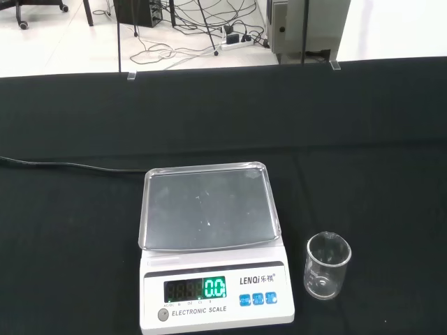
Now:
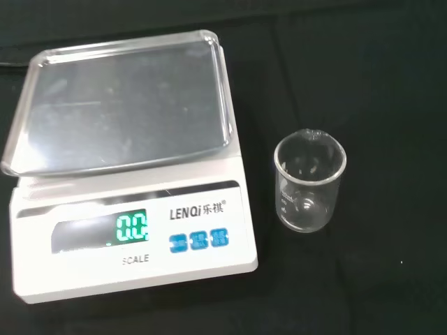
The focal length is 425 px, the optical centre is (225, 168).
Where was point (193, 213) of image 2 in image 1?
[255, 281]
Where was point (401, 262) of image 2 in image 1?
[386, 321]
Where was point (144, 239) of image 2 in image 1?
[222, 296]
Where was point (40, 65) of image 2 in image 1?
[151, 177]
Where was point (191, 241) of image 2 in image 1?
[253, 299]
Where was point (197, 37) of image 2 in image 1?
[252, 165]
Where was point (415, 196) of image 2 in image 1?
[395, 280]
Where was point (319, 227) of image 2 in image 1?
[332, 297]
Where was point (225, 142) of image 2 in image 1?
[276, 237]
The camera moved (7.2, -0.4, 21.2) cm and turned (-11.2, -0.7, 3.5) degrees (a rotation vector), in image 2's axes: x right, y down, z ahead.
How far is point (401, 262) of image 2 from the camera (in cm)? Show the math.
In image 1: (386, 321)
Lens distortion: small
Without the rotation = (386, 321) rotated by (11.2, 0.7, -3.5) degrees = (391, 223)
Disparity in y = 223 - 262 = -39 px
Pixels from centre = 223 - 168 = 55 px
Depth = (focal length * move down - pixels from centre * move ahead) / disparity = (425 * (-0.4) - 55 * 21.2) / (-39) = (-170 - 1166) / (-39) = -1336 / (-39) = 34.3 cm
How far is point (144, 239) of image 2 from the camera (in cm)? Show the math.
In image 1: (222, 296)
Lens distortion: small
Without the rotation = (222, 296) rotated by (11.2, 0.7, -3.5) degrees = (232, 209)
Disparity in x = 232 - 144 = 88 px
Pixels from centre = 232 - 225 = 7 px
Depth = (focal length * move right - pixels from centre * move ahead) / disparity = (425 * 7.2 - 7 * 21.2) / 88 = (3060 - 148.4) / 88 = 2911.6 / 88 = 33.1 cm
